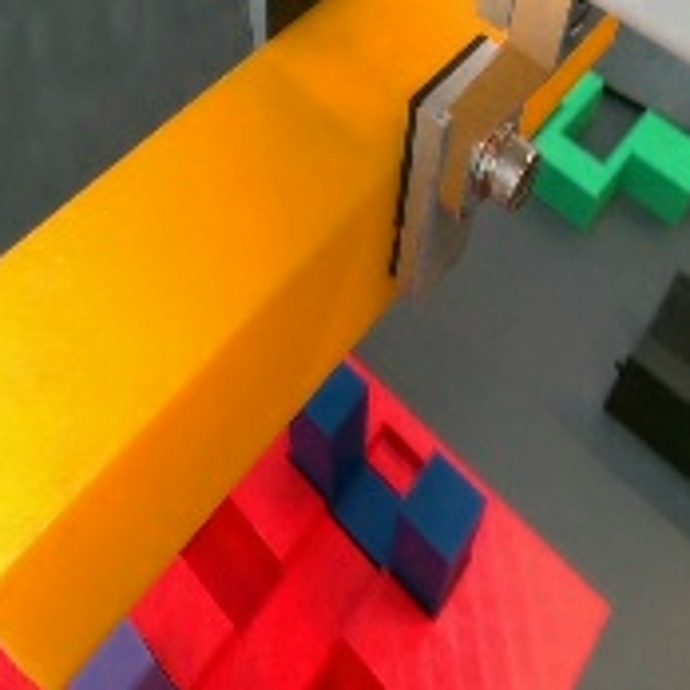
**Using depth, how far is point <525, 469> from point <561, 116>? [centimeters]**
My estimate is 23.9 cm.

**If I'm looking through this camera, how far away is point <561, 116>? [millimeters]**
About 520 mm from the camera.

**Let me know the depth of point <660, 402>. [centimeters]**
Somewhere near 39.3 cm.

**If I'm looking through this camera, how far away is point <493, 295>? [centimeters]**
I'd say 47.4 cm.

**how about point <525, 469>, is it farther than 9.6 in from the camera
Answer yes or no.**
yes

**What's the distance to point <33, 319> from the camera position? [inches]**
Somewhere near 4.2 in.

